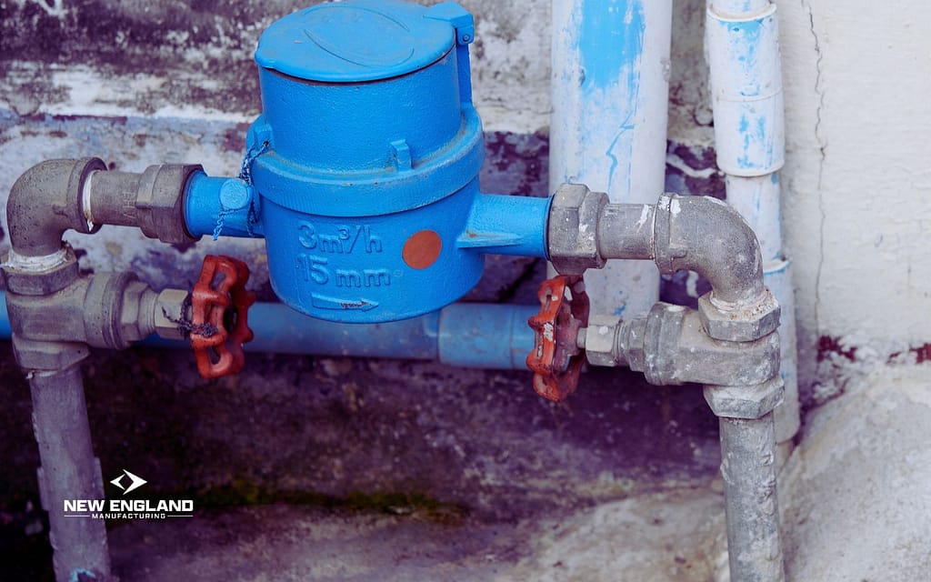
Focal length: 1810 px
The vertical metal pipe near (68, 472) and the union nut near (575, 229) sit about 25 cm from each other.
